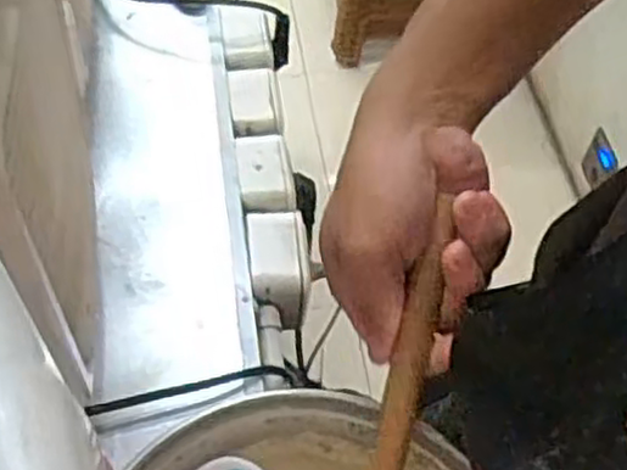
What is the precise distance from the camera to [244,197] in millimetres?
725

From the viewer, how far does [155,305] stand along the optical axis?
25.80 inches

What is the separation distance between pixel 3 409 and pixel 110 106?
1.900ft

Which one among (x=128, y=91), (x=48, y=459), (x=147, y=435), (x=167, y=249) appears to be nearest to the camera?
(x=48, y=459)

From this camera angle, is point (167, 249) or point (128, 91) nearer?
point (167, 249)

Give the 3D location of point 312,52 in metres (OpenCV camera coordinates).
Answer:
(-0.005, -0.426, 2.047)

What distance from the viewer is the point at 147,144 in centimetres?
75.2

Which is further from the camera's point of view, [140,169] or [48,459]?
[140,169]

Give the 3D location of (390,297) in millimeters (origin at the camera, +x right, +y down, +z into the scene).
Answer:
(37, 31, 422)

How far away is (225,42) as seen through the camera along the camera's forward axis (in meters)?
0.817

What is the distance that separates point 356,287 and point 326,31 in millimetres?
1708

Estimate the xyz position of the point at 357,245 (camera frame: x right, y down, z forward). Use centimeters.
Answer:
(2.1, 0.5, 41.8)

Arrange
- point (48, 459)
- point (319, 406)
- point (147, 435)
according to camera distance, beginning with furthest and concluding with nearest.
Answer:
point (147, 435) > point (319, 406) > point (48, 459)

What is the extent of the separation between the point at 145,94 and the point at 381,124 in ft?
1.293

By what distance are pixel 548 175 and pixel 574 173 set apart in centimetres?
5.0

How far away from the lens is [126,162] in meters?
0.739

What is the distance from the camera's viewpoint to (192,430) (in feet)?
1.523

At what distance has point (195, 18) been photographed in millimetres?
809

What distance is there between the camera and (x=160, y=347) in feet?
2.078

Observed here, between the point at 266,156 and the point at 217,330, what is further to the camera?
the point at 266,156

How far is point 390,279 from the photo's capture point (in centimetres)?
42.0

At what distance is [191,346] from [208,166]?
6.84 inches

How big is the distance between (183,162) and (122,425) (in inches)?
9.49
